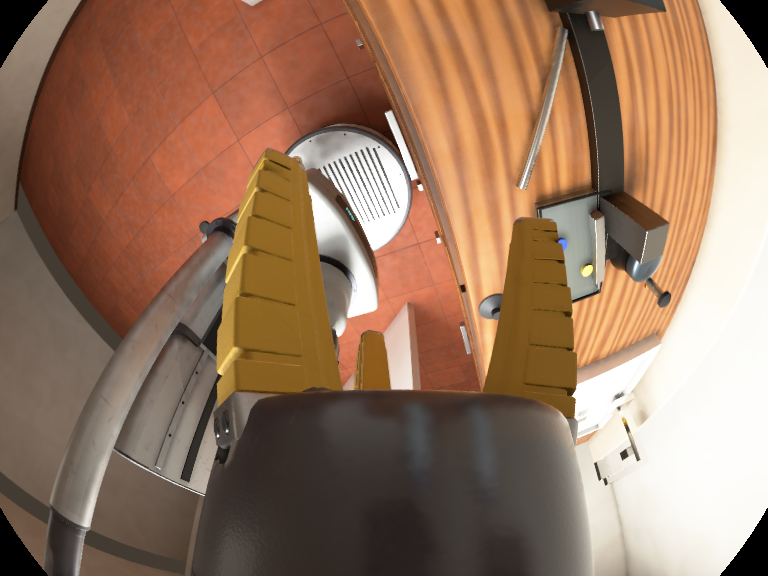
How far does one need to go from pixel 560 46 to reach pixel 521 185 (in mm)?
205

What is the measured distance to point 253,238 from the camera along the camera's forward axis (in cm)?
5.9

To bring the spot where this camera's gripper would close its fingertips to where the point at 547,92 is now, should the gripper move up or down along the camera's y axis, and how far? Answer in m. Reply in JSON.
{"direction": "up", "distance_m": 0.222}

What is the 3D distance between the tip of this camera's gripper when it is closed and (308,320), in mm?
83

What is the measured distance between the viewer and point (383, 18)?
190mm

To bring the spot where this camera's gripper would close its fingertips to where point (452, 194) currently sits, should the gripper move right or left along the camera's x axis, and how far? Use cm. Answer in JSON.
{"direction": "right", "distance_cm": 8.4}

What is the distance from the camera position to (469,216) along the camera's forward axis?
35.0 cm

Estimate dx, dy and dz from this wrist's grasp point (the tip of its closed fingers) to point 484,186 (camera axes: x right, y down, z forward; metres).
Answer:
(0.127, -0.118, 0.187)

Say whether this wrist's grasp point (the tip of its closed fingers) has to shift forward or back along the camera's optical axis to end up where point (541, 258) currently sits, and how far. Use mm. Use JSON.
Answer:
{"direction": "back", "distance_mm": 46}

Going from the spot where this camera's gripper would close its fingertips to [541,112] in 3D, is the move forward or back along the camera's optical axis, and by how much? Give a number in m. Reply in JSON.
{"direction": "forward", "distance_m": 0.105}

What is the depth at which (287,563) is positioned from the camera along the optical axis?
0.016 m

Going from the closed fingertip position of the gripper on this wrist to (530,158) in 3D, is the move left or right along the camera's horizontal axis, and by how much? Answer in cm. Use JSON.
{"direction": "right", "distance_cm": 18.1}

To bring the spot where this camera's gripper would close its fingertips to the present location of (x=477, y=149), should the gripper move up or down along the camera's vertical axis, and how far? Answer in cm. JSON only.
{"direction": "up", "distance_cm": 15.7}

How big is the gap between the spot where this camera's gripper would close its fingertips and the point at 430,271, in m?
1.397

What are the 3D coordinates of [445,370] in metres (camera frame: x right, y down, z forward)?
(0.518, 0.695, 2.133)

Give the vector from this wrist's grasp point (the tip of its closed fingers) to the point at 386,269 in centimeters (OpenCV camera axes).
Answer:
(0.7, -8.7, 136.8)

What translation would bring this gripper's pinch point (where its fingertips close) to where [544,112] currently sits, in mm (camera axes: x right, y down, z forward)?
(191, -199, 102)

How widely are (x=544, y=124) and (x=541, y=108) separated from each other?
0.84 inches

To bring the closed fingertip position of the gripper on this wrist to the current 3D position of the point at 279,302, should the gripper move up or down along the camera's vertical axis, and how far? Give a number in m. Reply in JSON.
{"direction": "down", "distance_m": 0.021}
